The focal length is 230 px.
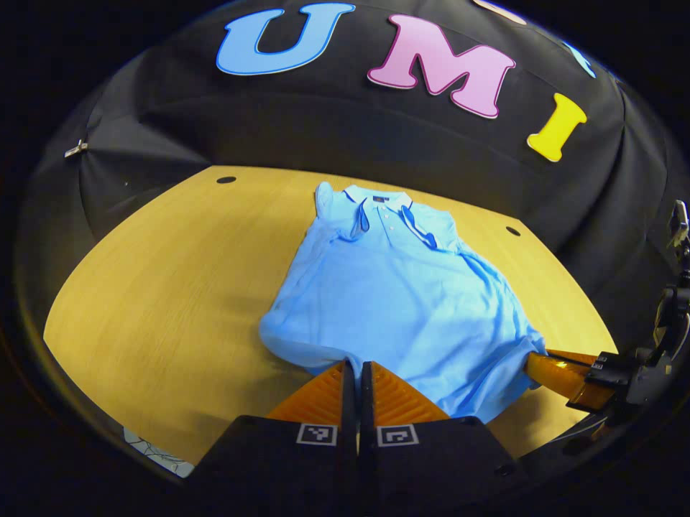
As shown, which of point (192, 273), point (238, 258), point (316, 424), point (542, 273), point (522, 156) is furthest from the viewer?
point (522, 156)

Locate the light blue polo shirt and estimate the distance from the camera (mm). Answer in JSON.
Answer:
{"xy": [397, 301], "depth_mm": 276}

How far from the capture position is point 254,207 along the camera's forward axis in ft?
1.401

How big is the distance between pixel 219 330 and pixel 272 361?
70 mm

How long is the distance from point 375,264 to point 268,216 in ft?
0.726

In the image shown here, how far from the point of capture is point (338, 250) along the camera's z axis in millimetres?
346

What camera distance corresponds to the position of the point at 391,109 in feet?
1.408

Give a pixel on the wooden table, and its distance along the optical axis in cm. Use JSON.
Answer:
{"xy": [175, 287], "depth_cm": 23.8}

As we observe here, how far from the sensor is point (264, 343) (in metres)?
0.197

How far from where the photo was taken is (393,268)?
0.329m

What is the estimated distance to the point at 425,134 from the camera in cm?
47.6

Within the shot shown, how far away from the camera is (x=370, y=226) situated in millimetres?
419

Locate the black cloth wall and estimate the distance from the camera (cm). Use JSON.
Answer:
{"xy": [333, 136], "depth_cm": 51.1}

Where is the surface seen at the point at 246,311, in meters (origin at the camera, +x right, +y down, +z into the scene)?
(-0.110, 0.066, 0.236)

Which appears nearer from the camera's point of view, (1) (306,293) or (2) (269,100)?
(1) (306,293)

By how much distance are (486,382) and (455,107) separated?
0.612 metres

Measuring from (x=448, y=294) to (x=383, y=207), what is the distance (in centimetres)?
27.4

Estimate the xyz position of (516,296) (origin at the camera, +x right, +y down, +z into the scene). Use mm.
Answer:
(265, 67, 285)

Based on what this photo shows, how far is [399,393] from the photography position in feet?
0.300

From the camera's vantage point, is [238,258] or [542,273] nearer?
[238,258]
